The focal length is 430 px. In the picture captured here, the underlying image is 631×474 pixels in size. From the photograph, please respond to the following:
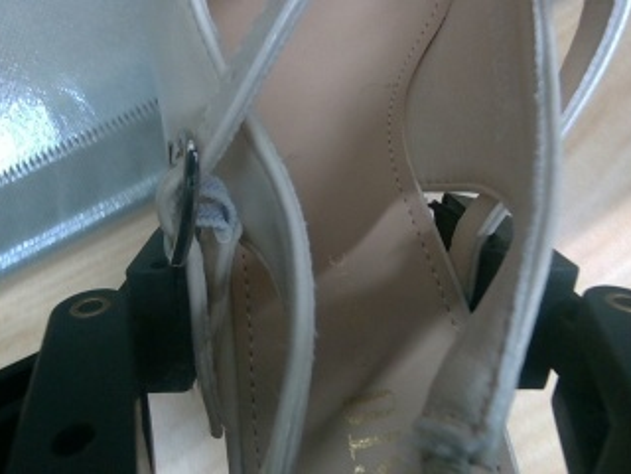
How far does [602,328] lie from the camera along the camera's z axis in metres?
0.07

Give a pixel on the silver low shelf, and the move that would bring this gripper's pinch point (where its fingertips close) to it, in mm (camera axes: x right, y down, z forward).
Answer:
(2, 127), offset (-103, -31, 27)

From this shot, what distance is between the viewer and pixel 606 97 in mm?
174

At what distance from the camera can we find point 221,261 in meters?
0.09

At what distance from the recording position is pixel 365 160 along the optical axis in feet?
0.36

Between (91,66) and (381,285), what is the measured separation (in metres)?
0.12

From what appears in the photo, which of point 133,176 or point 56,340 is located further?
point 133,176

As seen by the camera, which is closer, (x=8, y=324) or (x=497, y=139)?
(x=497, y=139)

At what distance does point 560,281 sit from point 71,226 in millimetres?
136

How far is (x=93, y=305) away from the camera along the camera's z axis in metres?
0.07

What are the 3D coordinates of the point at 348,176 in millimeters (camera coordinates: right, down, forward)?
(8, -15, 108)

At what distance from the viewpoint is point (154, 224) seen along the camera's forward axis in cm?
14.7

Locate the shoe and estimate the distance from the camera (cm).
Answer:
(357, 149), 11.0 cm

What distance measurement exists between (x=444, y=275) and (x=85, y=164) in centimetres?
11.7

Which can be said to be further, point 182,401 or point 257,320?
point 182,401

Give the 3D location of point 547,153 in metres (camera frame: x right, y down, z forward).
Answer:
(0.037, -0.014, 0.070)

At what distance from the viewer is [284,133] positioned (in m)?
0.10

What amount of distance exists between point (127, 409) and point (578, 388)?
7.1 cm

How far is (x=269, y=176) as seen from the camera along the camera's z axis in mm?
75
